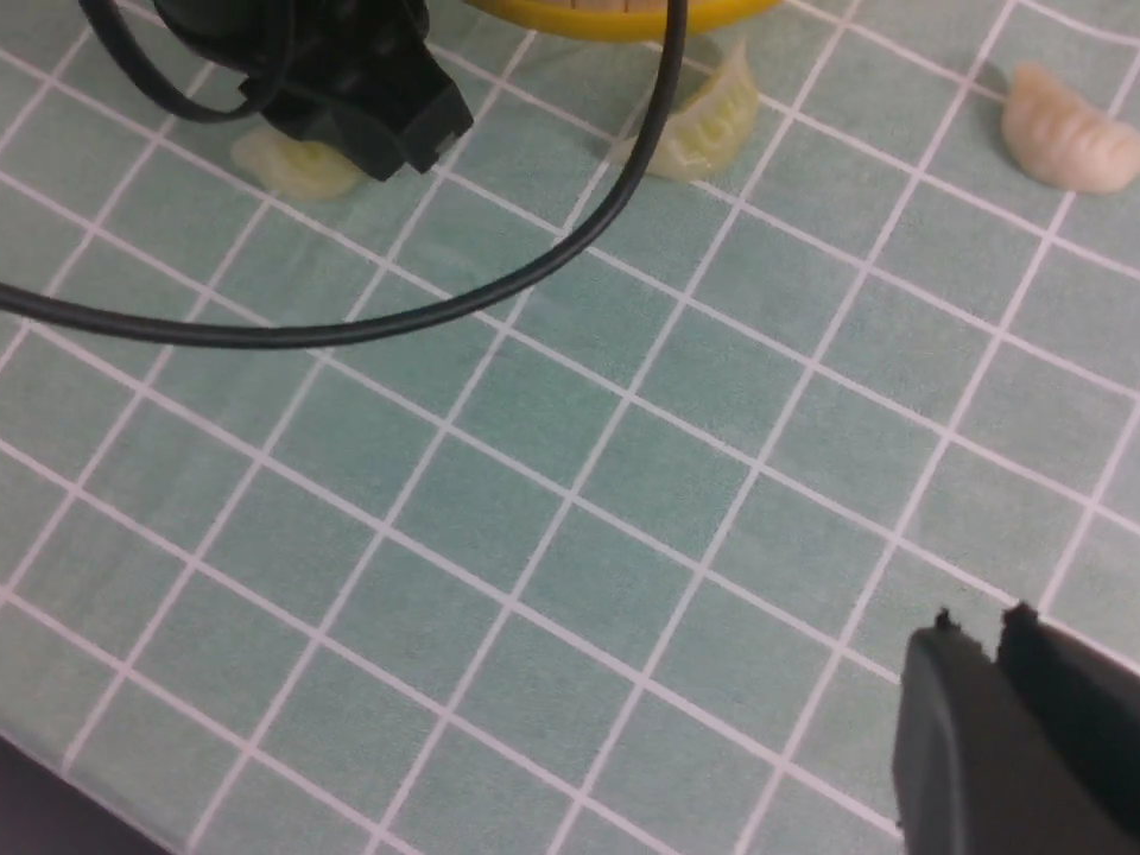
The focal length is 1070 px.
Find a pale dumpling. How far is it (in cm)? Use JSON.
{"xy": [1081, 150], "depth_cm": 35.4}
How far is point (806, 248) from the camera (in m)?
0.37
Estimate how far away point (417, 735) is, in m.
0.34
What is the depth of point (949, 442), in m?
0.35
